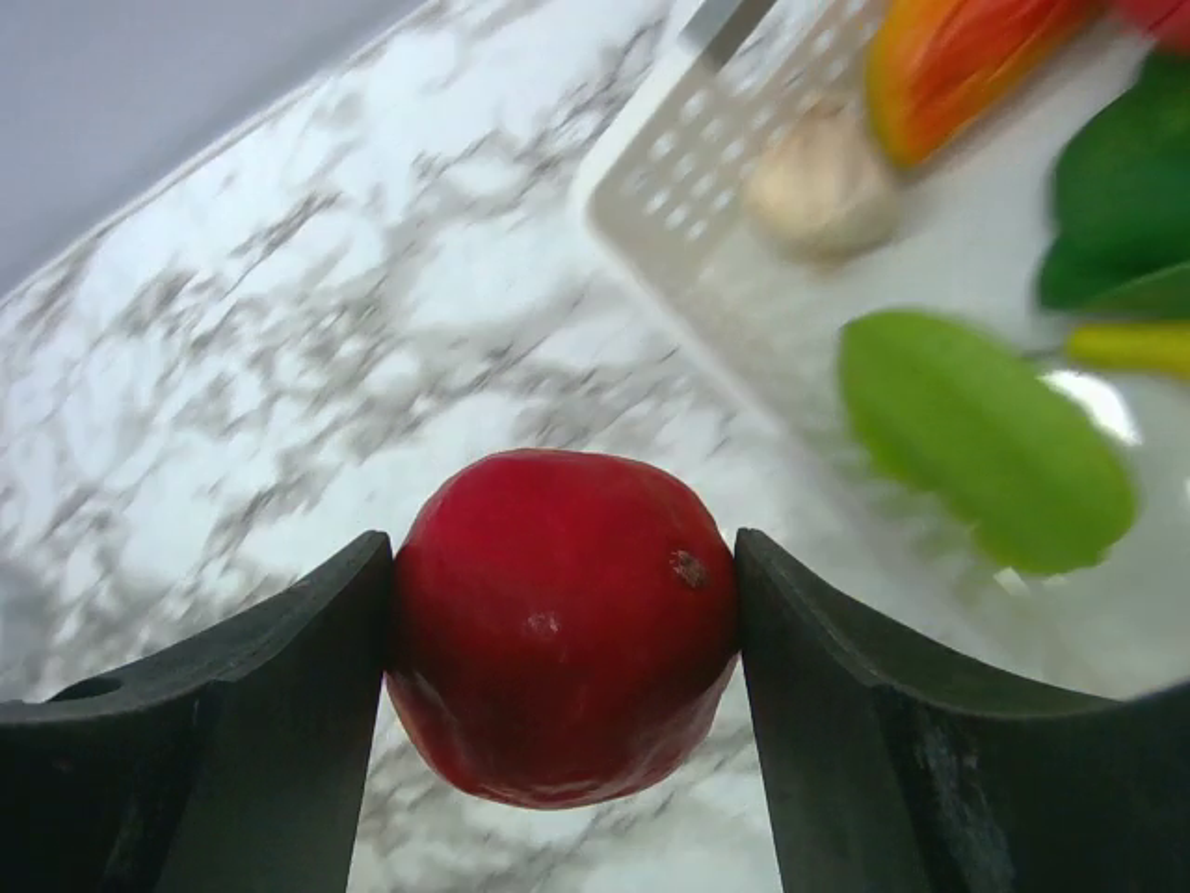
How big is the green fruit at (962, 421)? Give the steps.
Actual span ≈ 9.5 cm
Edge pixels: (845, 329), (1114, 542)
Span in the image = √((1114 − 845)² + (542 − 329)²) = 343 px
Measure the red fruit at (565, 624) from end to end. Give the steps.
Actual span ≈ 6.2 cm
Edge pixels: (551, 809), (578, 454)
Span in the image = √((578 − 551)² + (809 − 454)²) = 356 px
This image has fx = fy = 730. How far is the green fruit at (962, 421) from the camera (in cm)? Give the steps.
Distance from the camera = focal length × actual span / span in the image = 730 × 9.5 / 343 = 20.2 cm
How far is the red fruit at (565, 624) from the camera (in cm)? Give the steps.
Distance from the camera = focal length × actual span / span in the image = 730 × 6.2 / 356 = 12.7 cm
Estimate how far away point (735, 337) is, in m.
0.293
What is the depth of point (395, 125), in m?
0.400
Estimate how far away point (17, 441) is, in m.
0.605
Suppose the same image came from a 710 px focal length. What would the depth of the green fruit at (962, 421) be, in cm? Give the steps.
Distance from the camera = focal length × actual span / span in the image = 710 × 9.5 / 343 = 19.7 cm
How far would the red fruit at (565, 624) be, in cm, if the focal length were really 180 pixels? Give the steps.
Distance from the camera = focal length × actual span / span in the image = 180 × 6.2 / 356 = 3.1 cm
